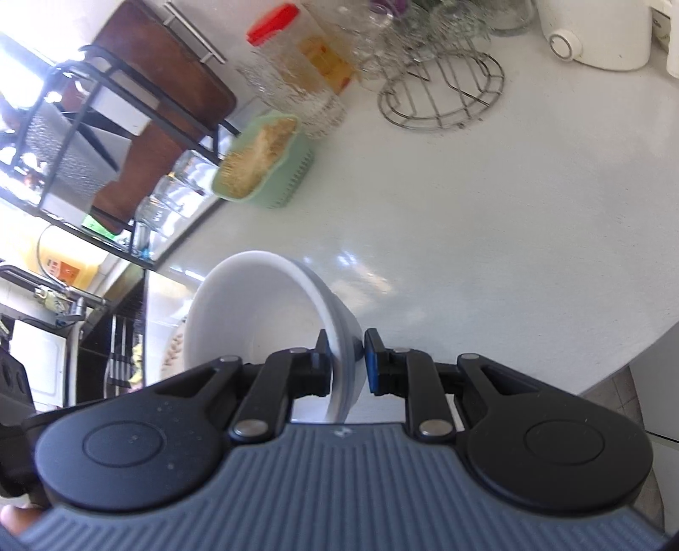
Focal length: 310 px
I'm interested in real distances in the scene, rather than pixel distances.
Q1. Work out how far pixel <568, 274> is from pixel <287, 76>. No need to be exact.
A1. 40 cm

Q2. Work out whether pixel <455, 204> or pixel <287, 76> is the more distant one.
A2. Pixel <287, 76>

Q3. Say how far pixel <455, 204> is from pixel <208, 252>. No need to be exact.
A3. 38 cm

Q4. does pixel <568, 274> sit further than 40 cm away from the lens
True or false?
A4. False

